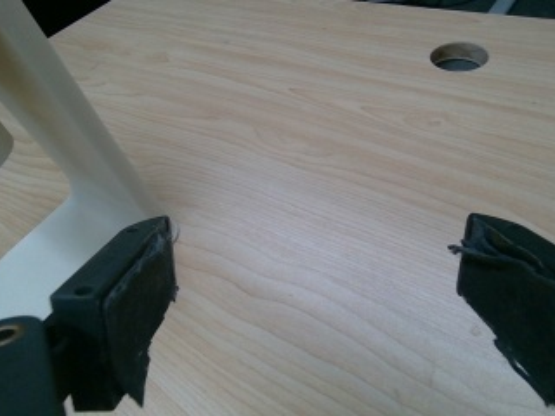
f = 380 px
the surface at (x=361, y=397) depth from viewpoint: 182 mm
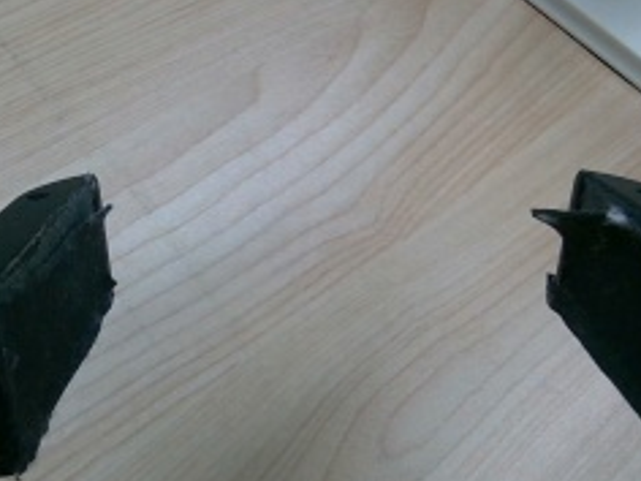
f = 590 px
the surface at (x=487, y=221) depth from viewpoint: 203 mm
